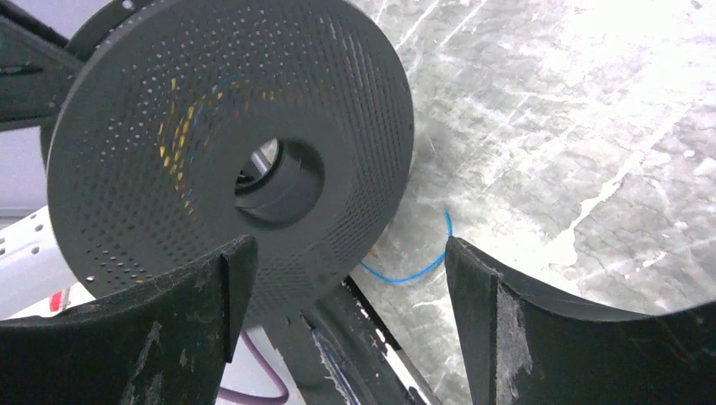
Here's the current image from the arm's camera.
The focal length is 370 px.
How far is the perforated disc @ x=228, y=143 laterally from where the fingertips are? 60 millimetres left
If the end effector travels 70 millimetres straight along where it's pointed, does it stop short of the perforated disc @ x=228, y=143? True or false? False
